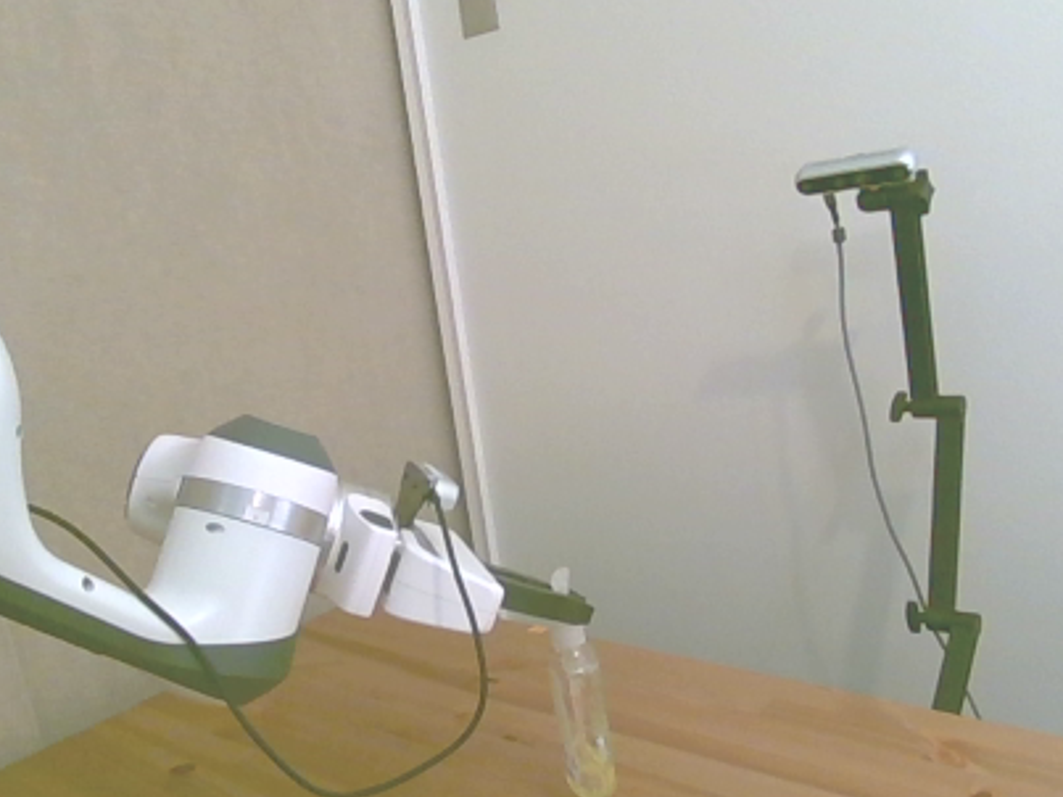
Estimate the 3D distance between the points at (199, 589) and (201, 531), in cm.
3.5
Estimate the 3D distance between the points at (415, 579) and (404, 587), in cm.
0.9
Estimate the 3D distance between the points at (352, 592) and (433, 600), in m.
0.06
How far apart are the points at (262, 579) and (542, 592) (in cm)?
24.7
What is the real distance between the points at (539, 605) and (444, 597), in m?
0.12
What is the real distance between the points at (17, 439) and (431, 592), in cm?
28.1
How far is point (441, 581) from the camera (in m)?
0.70
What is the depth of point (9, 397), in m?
0.50
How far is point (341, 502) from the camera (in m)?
0.75
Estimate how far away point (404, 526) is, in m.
0.77
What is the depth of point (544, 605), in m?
0.81
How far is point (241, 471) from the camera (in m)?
0.63
